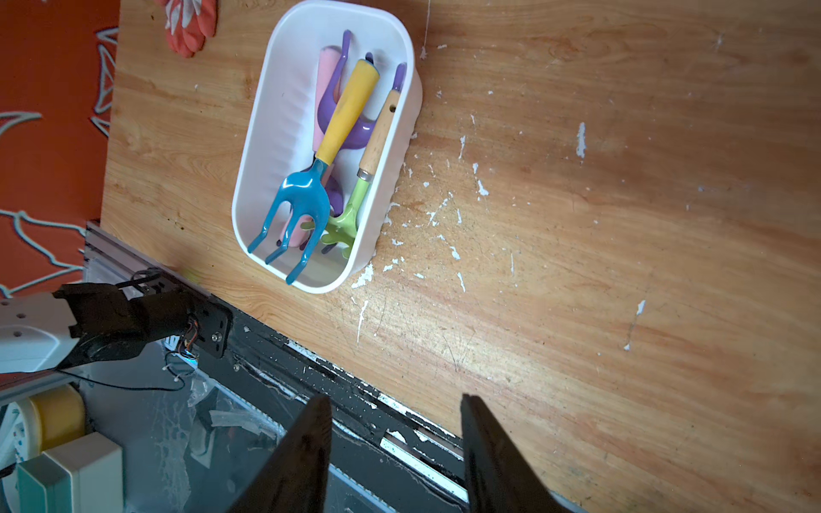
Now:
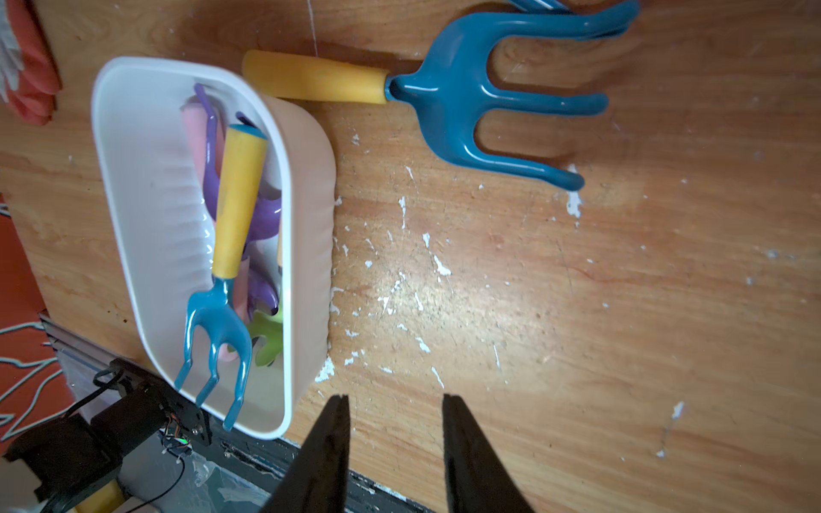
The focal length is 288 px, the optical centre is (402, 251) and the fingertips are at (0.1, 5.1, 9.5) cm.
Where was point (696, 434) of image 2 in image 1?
[653, 328]
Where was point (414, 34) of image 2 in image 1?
[494, 34]
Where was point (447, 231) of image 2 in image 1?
[491, 162]
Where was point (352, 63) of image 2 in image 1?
[449, 46]
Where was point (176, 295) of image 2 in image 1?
[265, 185]
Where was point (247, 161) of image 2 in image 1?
[365, 85]
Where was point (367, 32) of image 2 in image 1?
[464, 29]
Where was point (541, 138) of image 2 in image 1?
[564, 104]
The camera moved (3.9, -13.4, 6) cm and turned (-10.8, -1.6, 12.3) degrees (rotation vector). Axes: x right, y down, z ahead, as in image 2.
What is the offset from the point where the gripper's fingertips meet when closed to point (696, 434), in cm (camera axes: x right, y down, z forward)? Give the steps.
Match in image 1: (653, 328)
Lens distortion: small
Corrected for the turn = (653, 328) rotated by (10.8, 1.6, -12.3) degrees = (669, 218)
Shift in y = 218 - 434 = -216 px
Pixels from centre = 218 - 251 = -33 px
Depth = (focal length · move down - pixels from centre · move ahead) / shift = (288 · (-13.4) - (-33) · 6) / (-216) = (-3859.2 - (-198)) / (-216) = -3661.2 / (-216) = 16.9 cm
Right of the camera ≈ 17.3 cm
Down from the camera ≈ 10.1 cm
From the fingertips = (right, down, depth) - fingertips = (17.3, 10.1, 16.9) - (0.1, 5.1, 9.5) = (17.2, 5.0, 7.4) cm
Is that point where the fingertips would close? no
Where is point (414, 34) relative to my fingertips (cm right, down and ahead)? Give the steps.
Match in image 1: (494, 34)
Lens distortion: small, but non-square pixels can throw off triangulation
Depth by eye ≈ 16.6 cm
Right of the camera ≈ 0.7 cm
Down from the camera ≈ -11.7 cm
From the fingertips = (right, down, depth) - fingertips = (0.7, -11.7, 16.6) - (0.1, 5.1, 9.5) = (0.6, -16.8, 7.1) cm
Is that point where the fingertips would close? no
